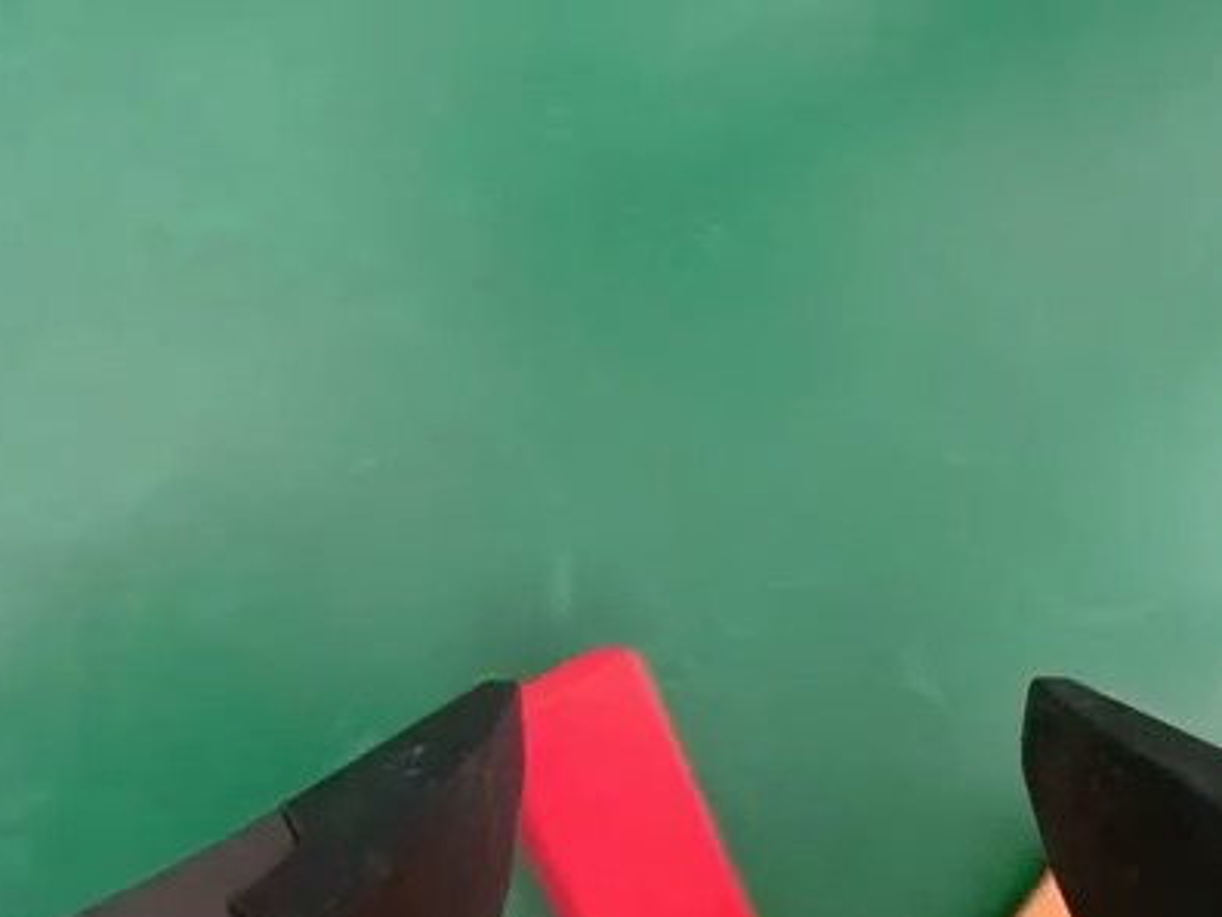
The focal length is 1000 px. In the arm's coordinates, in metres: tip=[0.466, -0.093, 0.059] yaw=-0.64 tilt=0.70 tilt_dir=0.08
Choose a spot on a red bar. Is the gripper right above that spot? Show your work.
Red bar: at (655, 881)
Where the gripper would land: (594, 720)
Gap right in the image ≈ 0.010 m
Gap up in the image ≈ -0.024 m
Image right, in the arm's axes = (cos(yaw), sin(yaw)) = (cos(-0.64), sin(-0.64)) = (0.802, -0.597)
Image up, in the arm's axes = (-sin(yaw), cos(yaw)) = (0.597, 0.802)
Move = gap right × image right + gap up × image up = 0.010 × (0.802, -0.597) + (-0.024) × (0.597, 0.802) = (-0.006, -0.025) m
New position = tip + move = (0.466, -0.093) + (-0.006, -0.025) = (0.460, -0.118) m
Distance to move = √((-0.006)² + (-0.025)²) = 0.026 m
Lined up (within 0.02 m)? 0.026 ≥ 0.02, so no
